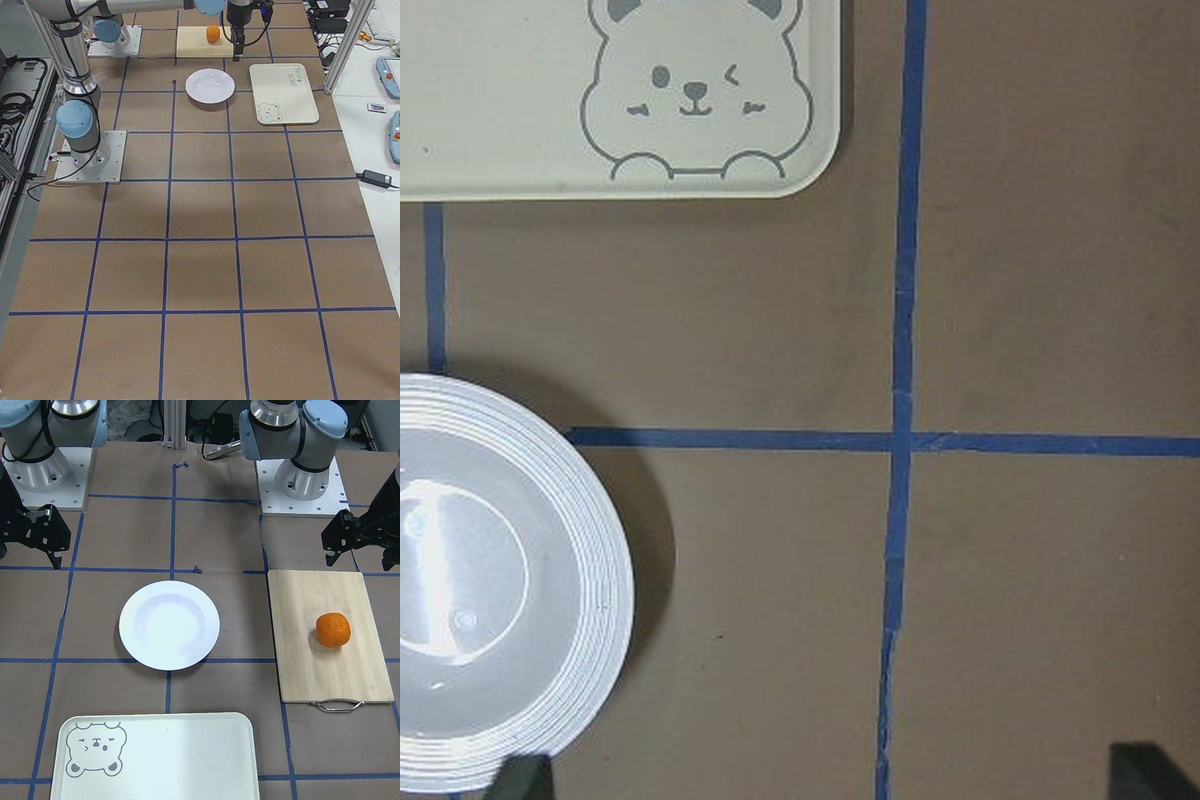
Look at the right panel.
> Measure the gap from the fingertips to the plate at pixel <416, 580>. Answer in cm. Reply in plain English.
Around 38.9 centimeters to the plate at pixel <416, 580>.
